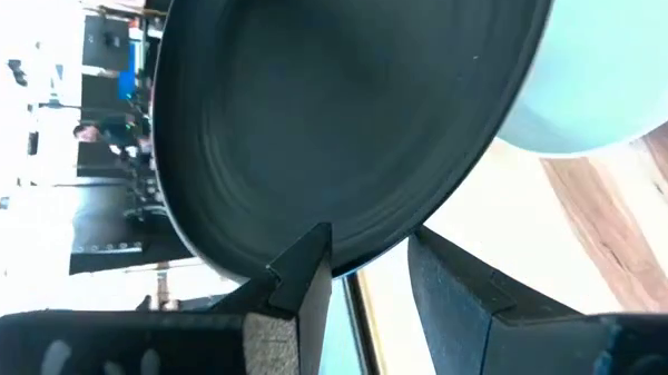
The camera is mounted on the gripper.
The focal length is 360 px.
[request] What's the depth of the black plate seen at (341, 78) in this frame?
[reply] Approx. 15.4 cm
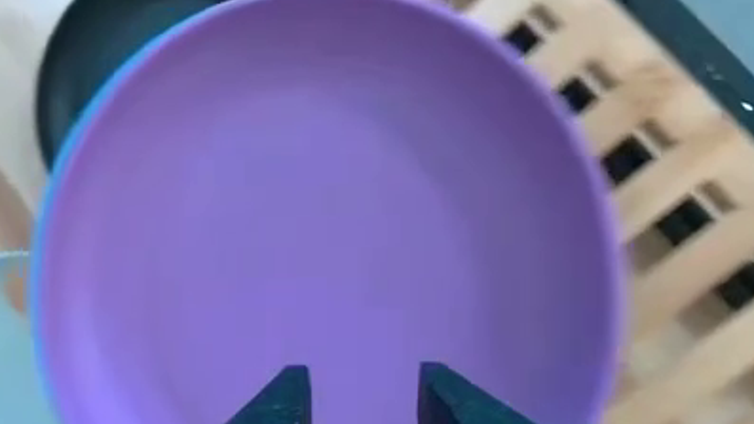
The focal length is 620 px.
[request] What's the depth of the magenta plate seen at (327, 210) in this frame?
[reply] Approx. 22.6 cm
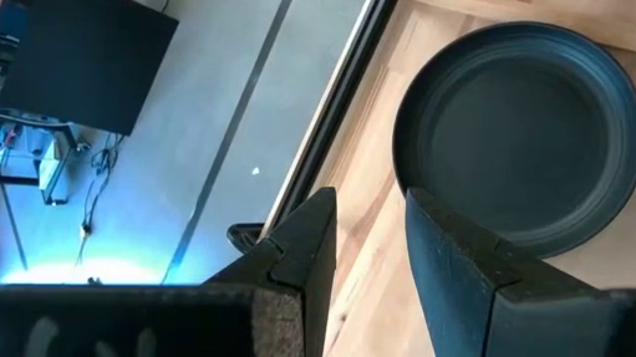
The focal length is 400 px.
[request] What's the depth of the black plate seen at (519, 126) in this frame?
[reply] Approx. 33.9 cm
